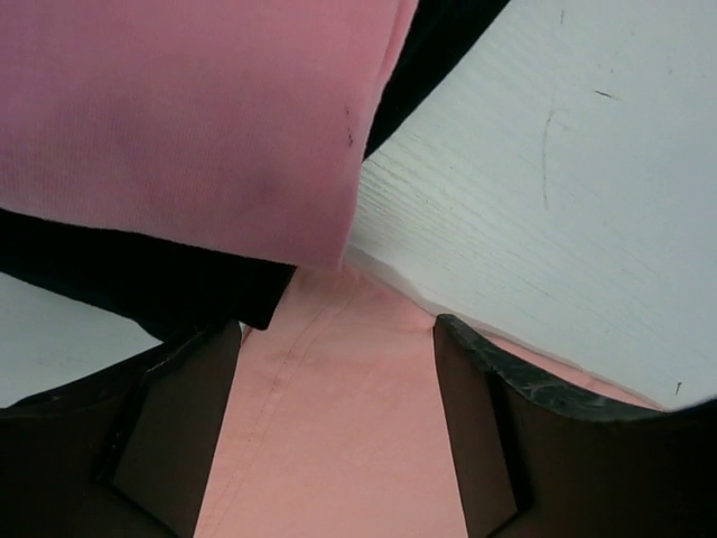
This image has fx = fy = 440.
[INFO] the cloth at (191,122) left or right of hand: left
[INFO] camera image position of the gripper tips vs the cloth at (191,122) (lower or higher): lower
